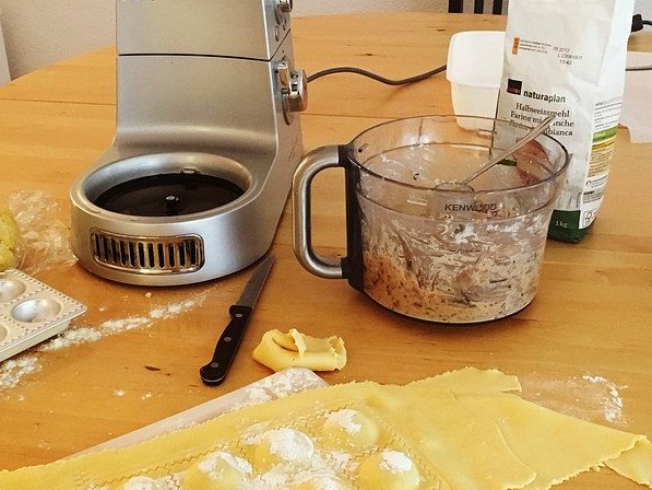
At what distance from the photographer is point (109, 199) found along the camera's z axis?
86cm

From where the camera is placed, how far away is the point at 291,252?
886mm

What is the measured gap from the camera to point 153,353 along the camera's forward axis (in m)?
0.72

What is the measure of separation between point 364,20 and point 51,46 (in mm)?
1202

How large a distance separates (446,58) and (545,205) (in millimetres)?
788

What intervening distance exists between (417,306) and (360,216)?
95 mm

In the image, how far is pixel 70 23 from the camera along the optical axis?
2446 mm

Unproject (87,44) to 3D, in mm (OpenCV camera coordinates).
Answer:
(-698, -586, 2466)

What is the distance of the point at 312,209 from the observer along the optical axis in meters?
0.98

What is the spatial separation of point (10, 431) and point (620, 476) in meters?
0.45

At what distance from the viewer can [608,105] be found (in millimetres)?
797

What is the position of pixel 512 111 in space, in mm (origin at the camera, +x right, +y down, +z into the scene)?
(181, -129, 827)

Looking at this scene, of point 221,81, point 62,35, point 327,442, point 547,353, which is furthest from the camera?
point 62,35

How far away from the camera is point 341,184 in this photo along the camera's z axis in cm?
105

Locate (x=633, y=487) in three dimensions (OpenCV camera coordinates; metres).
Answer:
(0.21, 0.17, 0.58)

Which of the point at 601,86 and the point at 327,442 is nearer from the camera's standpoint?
the point at 327,442

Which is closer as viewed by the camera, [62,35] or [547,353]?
[547,353]

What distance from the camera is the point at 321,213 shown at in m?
0.97

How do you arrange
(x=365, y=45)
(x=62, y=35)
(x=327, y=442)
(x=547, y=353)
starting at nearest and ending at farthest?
(x=327, y=442) → (x=547, y=353) → (x=365, y=45) → (x=62, y=35)

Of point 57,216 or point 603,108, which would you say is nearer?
point 603,108

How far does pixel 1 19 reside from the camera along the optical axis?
96.9 inches

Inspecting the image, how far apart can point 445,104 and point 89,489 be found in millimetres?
869

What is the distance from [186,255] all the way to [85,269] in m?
0.12
